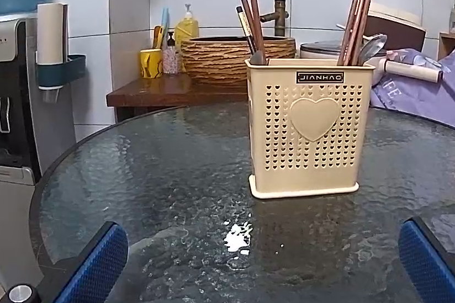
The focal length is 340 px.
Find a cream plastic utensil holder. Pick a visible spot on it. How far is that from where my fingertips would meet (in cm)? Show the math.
Where the fingertips would meet: pixel (263, 212), depth ≈ 13.1 cm
Cream plastic utensil holder: pixel (308, 108), depth ≈ 36.5 cm
Forward = object depth - fingertip depth = 36.5 - 13.1 = 23.4 cm
Right of the fingertips ≈ 4.9 cm
Down from the fingertips ≈ -5.2 cm
Distance = sqrt(forward^2 + right^2 + down^2) = sqrt(23.4^2 + 4.9^2 + (-5.2)^2) = 24.5 cm
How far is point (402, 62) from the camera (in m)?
0.993
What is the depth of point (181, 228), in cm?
33.6
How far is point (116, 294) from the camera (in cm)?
23.2
